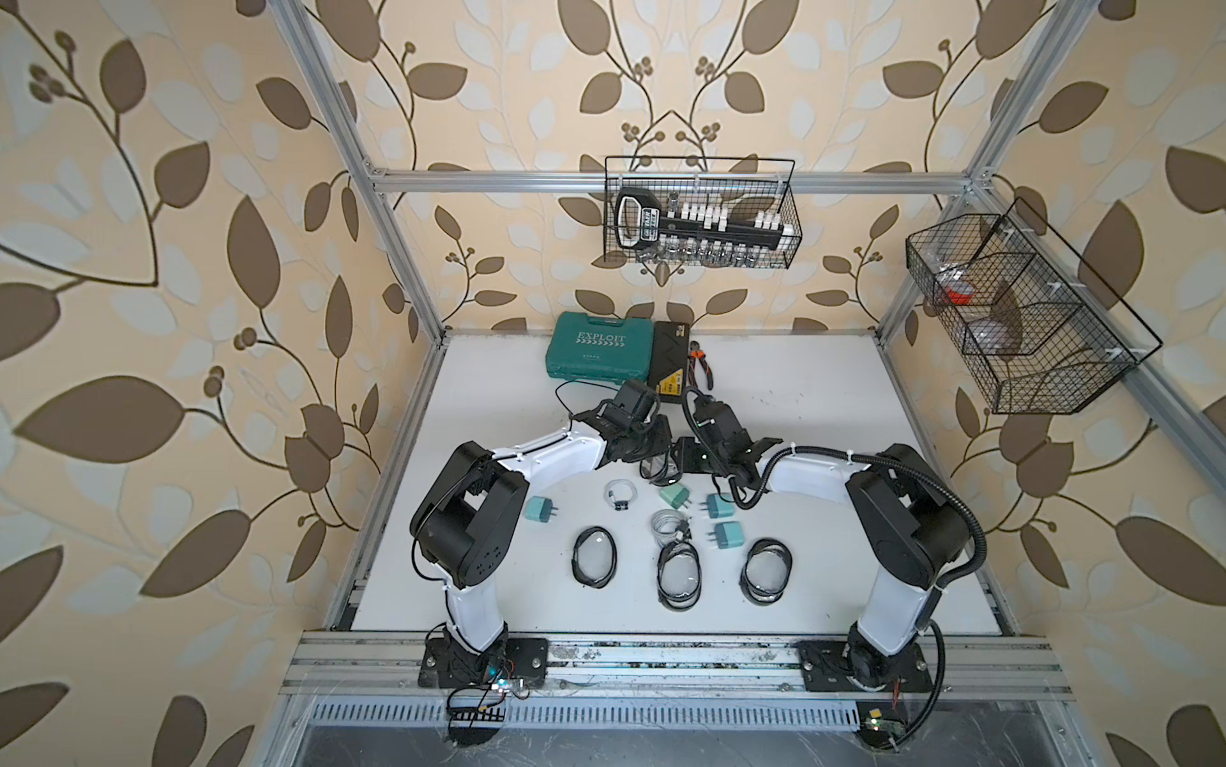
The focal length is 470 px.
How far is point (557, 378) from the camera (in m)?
1.118
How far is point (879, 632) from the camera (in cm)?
62.4
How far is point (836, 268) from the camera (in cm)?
110.9
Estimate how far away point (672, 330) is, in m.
1.209
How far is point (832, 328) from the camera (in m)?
1.261
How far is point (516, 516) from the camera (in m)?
0.499
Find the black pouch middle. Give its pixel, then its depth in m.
(680, 560), 0.862 m
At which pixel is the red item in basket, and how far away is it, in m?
(952, 296), 0.827 m
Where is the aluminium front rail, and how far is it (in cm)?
(679, 663), 76.9 cm
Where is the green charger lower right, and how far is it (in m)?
(728, 535), 0.875 m
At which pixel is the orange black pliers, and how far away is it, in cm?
(695, 353), 117.3 cm
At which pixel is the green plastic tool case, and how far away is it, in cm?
(581, 344), 114.2 cm
